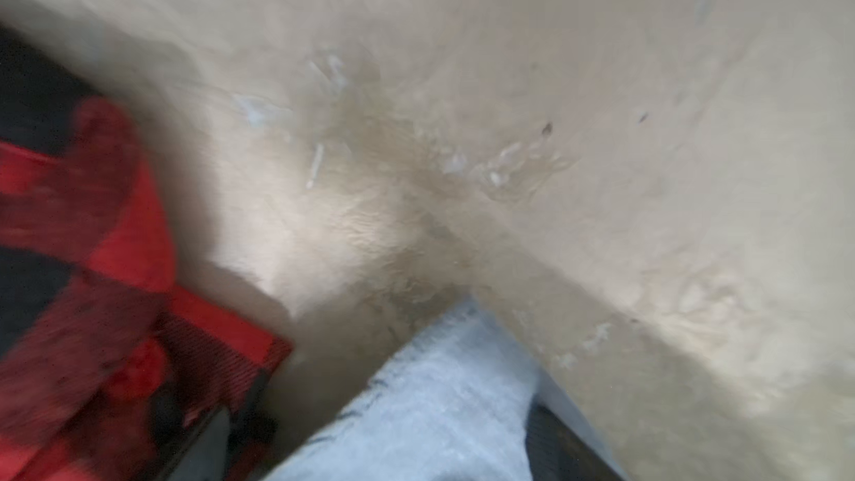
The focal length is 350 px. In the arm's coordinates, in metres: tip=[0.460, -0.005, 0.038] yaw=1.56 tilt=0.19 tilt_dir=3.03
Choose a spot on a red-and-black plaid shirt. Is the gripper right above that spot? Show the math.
Red-and-black plaid shirt: at (34, 279)
Where the gripper would land: (371, 372)
Gap right in the picture ≈ -0.069 m
Gap up in the picture ≈ 0.046 m
Picture right, in the arm's axes = (cos(yaw), sin(yaw)) = (cos(1.56), sin(1.56)) = (0.011, 1.000)
Picture up, in the arm's axes = (-sin(yaw), cos(yaw)) = (-1.000, 0.011)
Move = gap right · picture right + gap up · picture up = -0.069 · (0.011, 1.000) + 0.046 · (-1.000, 0.011) = (-0.047, -0.068) m
New position = tip + move = (0.460, -0.005) + (-0.047, -0.068) = (0.413, -0.073) m
Length of the move = √((-0.047)² + (-0.068)²) = 0.083 m
Lined up (within 0.02 m)? 0.083 ≥ 0.02, so no
